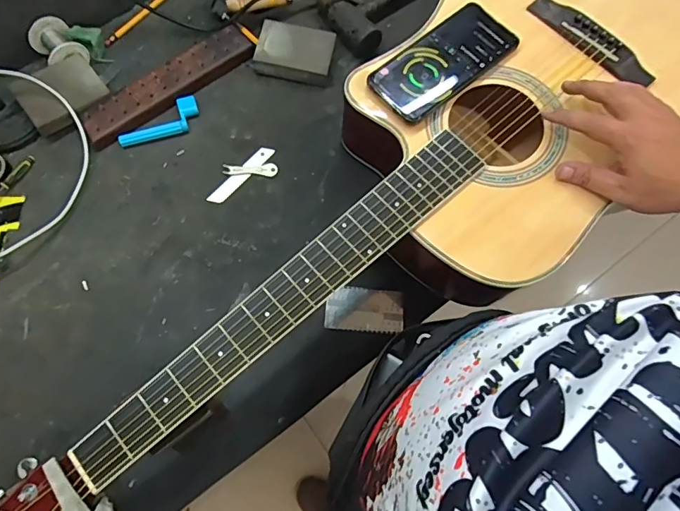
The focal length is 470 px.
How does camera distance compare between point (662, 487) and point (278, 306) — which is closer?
point (662, 487)

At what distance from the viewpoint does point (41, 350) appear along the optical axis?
51.1 cm

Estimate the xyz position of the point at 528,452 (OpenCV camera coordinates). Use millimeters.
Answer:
(85, 89, 220)

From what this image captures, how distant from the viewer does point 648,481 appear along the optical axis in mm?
166

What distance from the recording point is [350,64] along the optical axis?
2.213 feet

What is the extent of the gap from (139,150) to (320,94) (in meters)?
0.254

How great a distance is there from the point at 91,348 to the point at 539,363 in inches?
18.44

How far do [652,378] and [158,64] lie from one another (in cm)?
65.3

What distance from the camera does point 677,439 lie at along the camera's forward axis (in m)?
0.175

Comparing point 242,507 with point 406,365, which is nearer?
point 406,365

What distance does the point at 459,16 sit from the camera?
0.533m

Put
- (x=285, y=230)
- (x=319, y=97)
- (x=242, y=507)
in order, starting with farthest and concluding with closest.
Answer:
(x=242, y=507)
(x=319, y=97)
(x=285, y=230)

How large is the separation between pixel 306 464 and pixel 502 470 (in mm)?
1092

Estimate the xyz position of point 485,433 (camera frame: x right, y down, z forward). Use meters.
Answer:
(0.075, 0.092, 0.248)

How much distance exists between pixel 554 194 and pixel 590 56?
16.8 centimetres

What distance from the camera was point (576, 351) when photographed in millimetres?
255

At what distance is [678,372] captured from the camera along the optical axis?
194mm

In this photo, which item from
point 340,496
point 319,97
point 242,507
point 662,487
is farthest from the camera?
point 242,507

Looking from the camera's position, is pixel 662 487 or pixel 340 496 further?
pixel 340 496

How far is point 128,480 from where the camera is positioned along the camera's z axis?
1.568 feet

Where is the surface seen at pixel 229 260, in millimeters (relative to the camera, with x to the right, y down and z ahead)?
(-134, 5, 562)

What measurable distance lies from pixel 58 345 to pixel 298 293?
0.979 ft

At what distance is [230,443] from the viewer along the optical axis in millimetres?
499
